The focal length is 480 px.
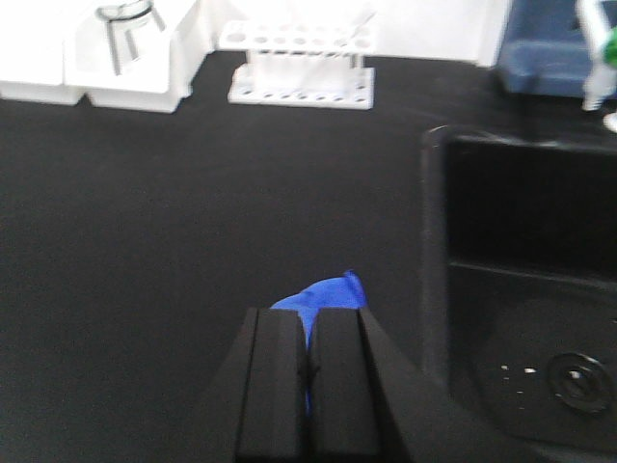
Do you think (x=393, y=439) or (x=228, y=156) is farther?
(x=228, y=156)

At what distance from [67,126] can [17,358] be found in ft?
1.209

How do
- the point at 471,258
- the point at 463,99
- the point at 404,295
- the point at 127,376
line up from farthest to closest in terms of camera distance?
the point at 471,258 > the point at 463,99 > the point at 404,295 > the point at 127,376

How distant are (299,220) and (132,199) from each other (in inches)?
8.44

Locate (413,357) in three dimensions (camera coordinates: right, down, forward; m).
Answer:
(0.098, 0.134, 0.450)

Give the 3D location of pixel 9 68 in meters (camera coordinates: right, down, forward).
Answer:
(-0.436, -0.214, 0.702)

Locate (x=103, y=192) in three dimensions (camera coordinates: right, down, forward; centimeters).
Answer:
(-26.1, -2.9, 61.3)

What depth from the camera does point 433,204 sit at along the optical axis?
58.2cm

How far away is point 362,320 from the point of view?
11.2 cm

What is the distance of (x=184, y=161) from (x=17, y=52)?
1.006ft

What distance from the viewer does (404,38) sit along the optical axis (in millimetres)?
787

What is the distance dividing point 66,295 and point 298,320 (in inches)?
18.93

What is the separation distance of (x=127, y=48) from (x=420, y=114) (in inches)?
17.35

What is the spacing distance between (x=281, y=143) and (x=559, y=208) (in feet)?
1.387

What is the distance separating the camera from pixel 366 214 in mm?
574

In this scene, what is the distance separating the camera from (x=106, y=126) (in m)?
0.704

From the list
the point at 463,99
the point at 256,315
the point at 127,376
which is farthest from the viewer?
the point at 463,99

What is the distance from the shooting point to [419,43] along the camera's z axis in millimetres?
791

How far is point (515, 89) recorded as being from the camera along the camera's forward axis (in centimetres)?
69.6

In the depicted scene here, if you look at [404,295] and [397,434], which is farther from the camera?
[404,295]

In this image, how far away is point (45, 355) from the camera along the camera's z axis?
1.528ft

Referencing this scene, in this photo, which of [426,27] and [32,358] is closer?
[32,358]

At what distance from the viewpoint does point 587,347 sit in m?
0.742
